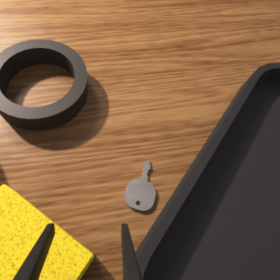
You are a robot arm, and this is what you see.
Tell me the horizontal and vertical moves to align the end effector with the sponge @ (11, 241). [millimetres] Answer: left: 54, then down: 20
Robot hand: nearer to the key @ (140, 191) or to the roll of tape @ (28, 58)? Answer: key
depth from camera for the sponge @ (11, 241)
[millimetres] Number only. Answer: 156
